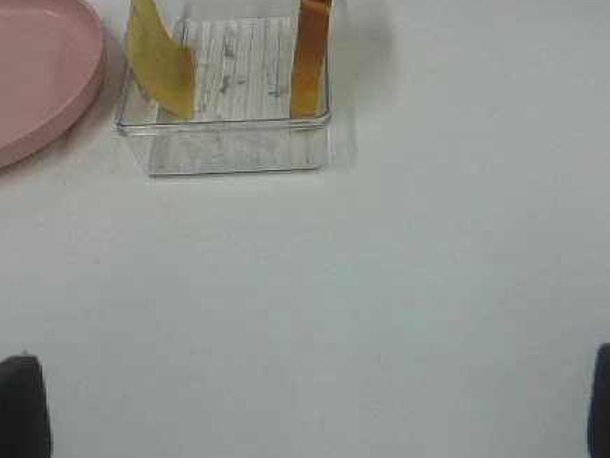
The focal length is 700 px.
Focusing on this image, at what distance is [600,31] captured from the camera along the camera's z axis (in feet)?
1.72

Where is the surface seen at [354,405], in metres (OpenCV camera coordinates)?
(0.025, 0.089, 0.355)

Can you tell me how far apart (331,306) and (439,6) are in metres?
0.29

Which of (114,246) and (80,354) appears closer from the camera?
(80,354)

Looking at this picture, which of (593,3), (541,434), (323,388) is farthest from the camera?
(593,3)

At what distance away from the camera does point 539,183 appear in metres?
0.44

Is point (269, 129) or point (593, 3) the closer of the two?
point (269, 129)

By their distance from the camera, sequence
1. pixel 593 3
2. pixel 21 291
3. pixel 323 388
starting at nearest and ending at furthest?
pixel 323 388 → pixel 21 291 → pixel 593 3

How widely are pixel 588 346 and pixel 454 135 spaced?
168 mm

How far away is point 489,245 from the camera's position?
16.20 inches

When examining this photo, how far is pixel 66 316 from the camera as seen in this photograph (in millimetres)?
402

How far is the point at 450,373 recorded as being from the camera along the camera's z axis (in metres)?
0.36

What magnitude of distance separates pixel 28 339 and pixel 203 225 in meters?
0.12

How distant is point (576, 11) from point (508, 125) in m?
0.14

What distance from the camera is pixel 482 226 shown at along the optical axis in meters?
0.42

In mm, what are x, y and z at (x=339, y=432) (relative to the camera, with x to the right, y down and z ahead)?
(17, 100, 347)

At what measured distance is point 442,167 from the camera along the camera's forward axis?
1.486 feet

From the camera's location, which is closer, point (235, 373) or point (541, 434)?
point (541, 434)

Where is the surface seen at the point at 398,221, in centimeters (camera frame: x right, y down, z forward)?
(5.7, -0.5, 42.8)

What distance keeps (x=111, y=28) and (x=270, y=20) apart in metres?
0.13

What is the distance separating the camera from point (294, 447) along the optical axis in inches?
13.55

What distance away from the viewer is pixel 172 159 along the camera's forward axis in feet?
1.49

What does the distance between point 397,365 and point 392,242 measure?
82 mm
